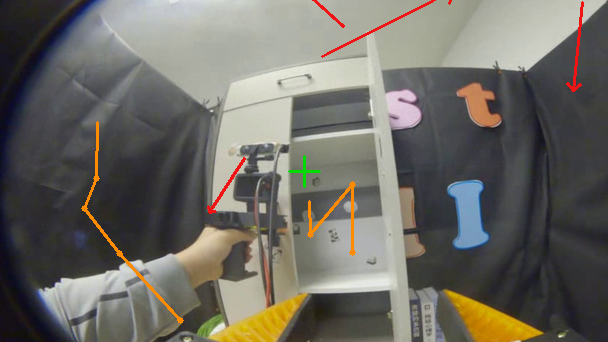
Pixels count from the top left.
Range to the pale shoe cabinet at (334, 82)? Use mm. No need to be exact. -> approximately 681mm
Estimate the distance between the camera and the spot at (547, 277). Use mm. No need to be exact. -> approximately 527mm
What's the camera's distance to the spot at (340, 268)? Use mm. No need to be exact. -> approximately 792mm
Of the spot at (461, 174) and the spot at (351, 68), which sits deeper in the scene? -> the spot at (461, 174)
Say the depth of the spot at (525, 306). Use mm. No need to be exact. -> approximately 556mm
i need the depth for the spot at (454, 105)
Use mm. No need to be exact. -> approximately 938mm
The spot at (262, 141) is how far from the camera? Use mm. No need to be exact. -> approximately 674mm
